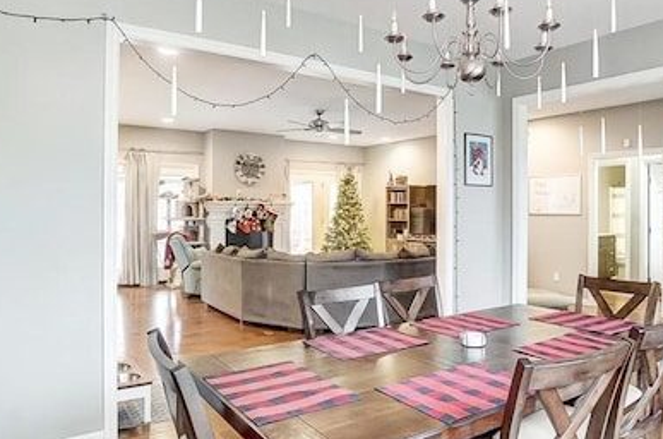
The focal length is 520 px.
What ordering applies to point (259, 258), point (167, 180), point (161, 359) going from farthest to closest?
point (167, 180) > point (259, 258) > point (161, 359)

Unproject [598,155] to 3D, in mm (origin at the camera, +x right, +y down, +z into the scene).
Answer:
(3464, -832, 6358)

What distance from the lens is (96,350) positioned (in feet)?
9.53

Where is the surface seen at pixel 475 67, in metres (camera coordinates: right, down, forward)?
(0.61, -0.64, 2.13)

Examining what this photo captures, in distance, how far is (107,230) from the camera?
2.94 metres

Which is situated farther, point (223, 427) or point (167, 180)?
point (167, 180)

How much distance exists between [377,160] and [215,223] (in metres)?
3.75

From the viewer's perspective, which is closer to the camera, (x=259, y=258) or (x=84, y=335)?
(x=84, y=335)

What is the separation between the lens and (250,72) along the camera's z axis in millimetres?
5172

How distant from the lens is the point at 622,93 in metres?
5.46

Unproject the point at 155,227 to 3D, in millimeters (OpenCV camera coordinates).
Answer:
(-2866, 133, 8899)

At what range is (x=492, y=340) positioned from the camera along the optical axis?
82.2 inches

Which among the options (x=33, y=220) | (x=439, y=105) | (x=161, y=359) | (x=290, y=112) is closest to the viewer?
(x=161, y=359)

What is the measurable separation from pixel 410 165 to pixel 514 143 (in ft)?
17.8

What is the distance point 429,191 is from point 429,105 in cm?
313

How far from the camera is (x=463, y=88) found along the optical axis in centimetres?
438

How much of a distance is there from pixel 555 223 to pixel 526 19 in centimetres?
407

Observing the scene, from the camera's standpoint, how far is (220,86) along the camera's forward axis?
578 cm

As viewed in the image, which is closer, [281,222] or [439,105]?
[439,105]

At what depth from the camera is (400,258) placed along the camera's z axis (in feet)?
18.2

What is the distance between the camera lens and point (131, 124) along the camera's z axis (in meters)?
8.51

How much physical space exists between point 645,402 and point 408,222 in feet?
27.5

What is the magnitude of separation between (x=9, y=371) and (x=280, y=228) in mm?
6686
